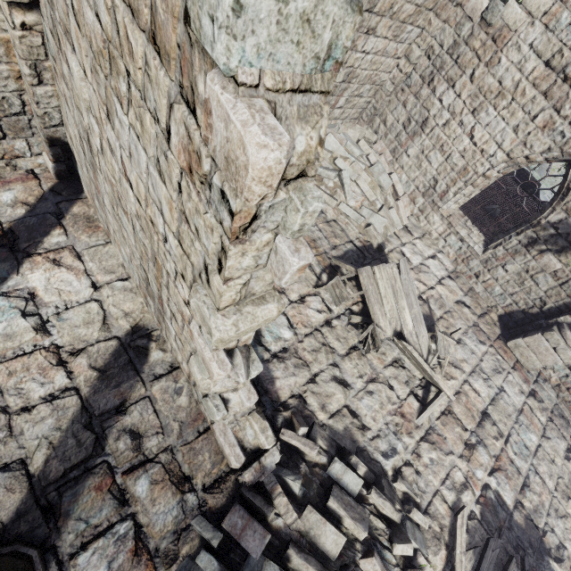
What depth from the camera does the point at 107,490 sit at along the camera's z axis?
4074mm

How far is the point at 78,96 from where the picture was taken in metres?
3.60

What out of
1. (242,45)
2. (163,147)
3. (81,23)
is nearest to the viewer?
(242,45)

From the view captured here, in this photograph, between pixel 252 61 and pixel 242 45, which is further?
pixel 252 61

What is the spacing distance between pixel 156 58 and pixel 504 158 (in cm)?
974

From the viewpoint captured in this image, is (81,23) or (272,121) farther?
(81,23)

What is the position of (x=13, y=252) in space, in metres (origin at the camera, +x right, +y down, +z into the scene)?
(-4.72, -0.58, 4.96)

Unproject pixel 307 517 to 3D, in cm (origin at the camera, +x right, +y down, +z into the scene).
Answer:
(34, 355, 438)

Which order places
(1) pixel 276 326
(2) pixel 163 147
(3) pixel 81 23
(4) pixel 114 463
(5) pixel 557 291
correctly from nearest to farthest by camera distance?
(2) pixel 163 147
(3) pixel 81 23
(4) pixel 114 463
(1) pixel 276 326
(5) pixel 557 291

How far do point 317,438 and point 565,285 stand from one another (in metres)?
8.39

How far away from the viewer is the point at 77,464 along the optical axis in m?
4.07

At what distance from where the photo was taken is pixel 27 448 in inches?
155

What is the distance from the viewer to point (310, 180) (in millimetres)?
1902

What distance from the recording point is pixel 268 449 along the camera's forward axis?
4.54 meters

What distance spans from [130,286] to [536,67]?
10801 mm

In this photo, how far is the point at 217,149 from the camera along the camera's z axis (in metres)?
1.50

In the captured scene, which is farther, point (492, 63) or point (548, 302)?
point (548, 302)

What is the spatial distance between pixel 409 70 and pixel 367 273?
7.15 m

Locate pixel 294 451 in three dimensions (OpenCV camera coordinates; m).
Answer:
(0.17, 2.99, 5.16)

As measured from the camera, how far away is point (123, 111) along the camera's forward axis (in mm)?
2547

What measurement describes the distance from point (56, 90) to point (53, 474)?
577 centimetres

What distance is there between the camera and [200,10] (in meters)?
1.18

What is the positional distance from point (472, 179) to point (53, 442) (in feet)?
38.5
